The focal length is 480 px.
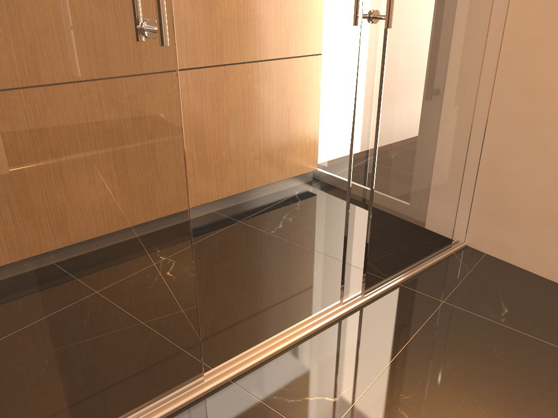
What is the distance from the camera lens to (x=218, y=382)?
178cm

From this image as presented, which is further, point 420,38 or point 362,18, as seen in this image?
point 420,38

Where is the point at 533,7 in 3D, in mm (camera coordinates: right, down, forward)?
(1144, -907, 2170)

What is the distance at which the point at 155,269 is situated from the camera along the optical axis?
1486 mm

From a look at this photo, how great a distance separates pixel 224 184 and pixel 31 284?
1897mm

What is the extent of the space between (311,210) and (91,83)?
2149 mm

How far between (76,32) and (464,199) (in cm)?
210

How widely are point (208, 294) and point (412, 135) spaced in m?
1.19

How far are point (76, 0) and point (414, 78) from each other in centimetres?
133

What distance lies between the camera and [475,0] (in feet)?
6.75

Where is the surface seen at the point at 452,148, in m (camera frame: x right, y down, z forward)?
(0.84, -0.29, 2.33)

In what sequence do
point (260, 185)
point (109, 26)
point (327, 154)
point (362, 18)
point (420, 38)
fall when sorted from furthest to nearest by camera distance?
1. point (327, 154)
2. point (260, 185)
3. point (420, 38)
4. point (362, 18)
5. point (109, 26)

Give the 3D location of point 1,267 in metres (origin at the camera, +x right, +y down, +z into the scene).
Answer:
(-0.68, 0.14, 1.19)

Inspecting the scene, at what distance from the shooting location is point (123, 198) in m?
1.34

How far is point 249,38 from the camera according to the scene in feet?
9.37

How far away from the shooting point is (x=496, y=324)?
212 centimetres

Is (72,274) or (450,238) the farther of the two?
(450,238)

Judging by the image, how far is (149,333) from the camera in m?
1.55

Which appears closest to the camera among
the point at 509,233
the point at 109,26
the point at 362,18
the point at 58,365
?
the point at 109,26

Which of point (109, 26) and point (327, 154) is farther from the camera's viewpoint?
point (327, 154)

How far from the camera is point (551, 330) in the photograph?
2091 mm

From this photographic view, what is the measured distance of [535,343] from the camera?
2.01 m

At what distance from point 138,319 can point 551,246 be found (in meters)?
2.00
